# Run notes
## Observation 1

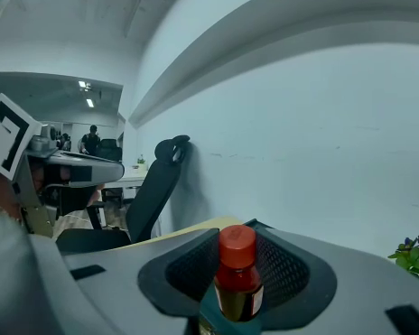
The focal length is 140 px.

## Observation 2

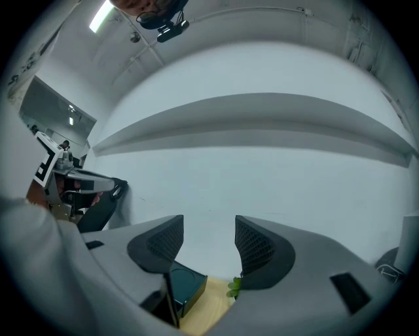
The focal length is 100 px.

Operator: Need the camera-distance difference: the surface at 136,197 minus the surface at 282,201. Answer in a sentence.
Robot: How much farther the surface at 136,197 is than the surface at 282,201 from the camera: 0.268 metres.
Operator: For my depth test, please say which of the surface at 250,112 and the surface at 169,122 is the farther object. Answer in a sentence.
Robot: Of the surface at 250,112 and the surface at 169,122, the one sitting further away is the surface at 169,122.
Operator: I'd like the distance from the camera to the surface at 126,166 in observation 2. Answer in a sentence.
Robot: The surface at 126,166 in observation 2 is at a depth of 0.747 metres.
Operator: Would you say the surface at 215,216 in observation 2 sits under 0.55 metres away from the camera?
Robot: yep
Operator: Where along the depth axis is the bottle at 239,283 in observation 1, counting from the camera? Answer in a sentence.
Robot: From the lens, the bottle at 239,283 in observation 1 is about 0.095 metres away.
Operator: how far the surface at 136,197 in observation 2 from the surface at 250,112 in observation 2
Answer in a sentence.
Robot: The 3D distance between the surface at 136,197 in observation 2 and the surface at 250,112 in observation 2 comes to 0.862 metres.
